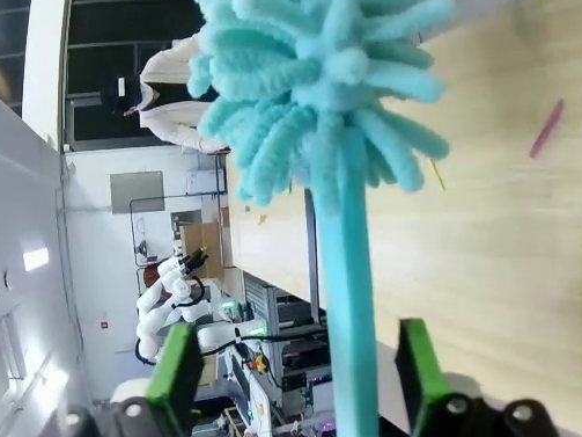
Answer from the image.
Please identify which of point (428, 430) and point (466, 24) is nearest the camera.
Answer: Going with point (428, 430).
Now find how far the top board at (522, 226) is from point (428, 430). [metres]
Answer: roughly 0.122 m
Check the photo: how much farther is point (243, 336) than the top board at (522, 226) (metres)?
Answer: 2.100 m more distance.
